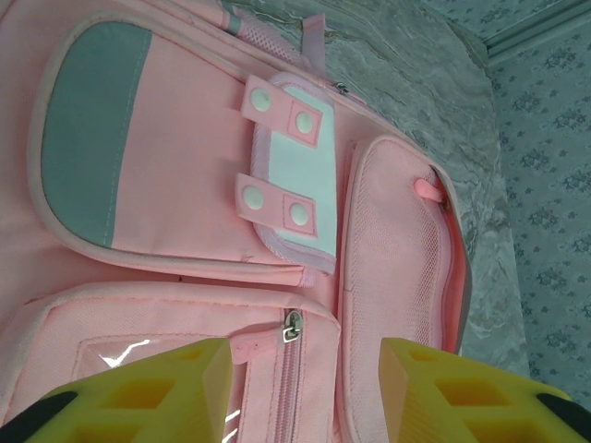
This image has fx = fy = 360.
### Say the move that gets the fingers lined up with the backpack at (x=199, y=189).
Left 5.2 centimeters / up 0.9 centimeters.

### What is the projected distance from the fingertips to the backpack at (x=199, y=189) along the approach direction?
~9.9 centimeters.

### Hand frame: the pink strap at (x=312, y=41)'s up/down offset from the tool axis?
Up 8.0 centimeters.

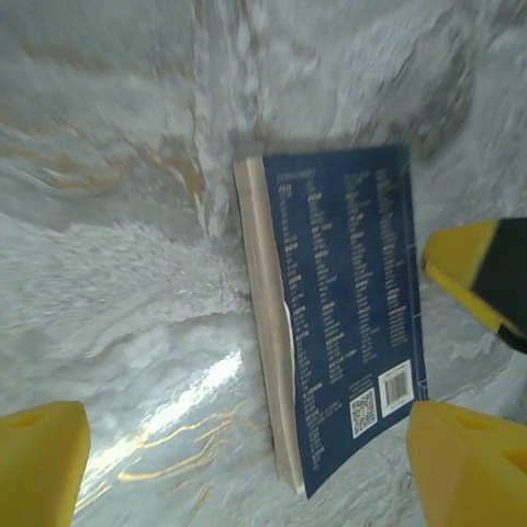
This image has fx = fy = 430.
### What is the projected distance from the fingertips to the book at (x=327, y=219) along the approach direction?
~15.8 centimeters.

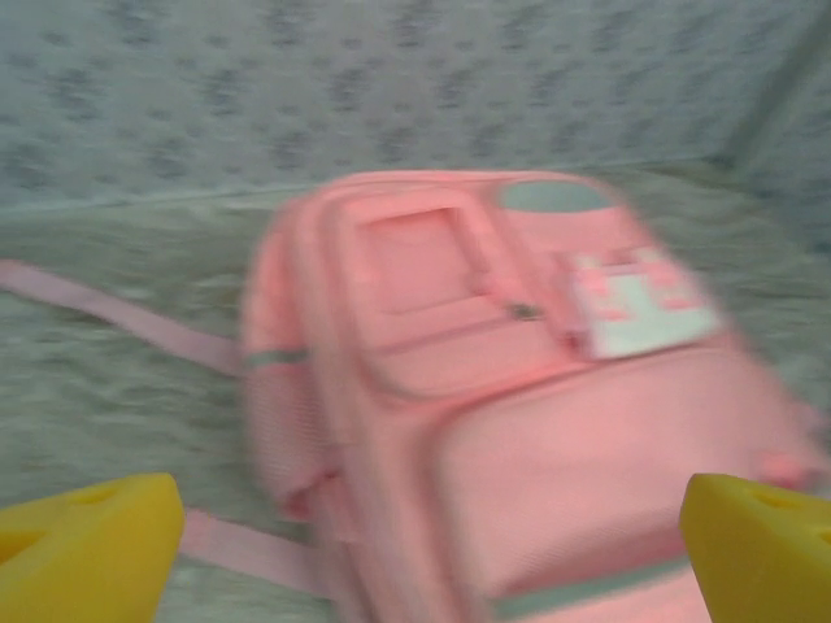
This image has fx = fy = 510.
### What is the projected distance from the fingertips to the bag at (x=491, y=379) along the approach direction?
~16.7 centimeters.

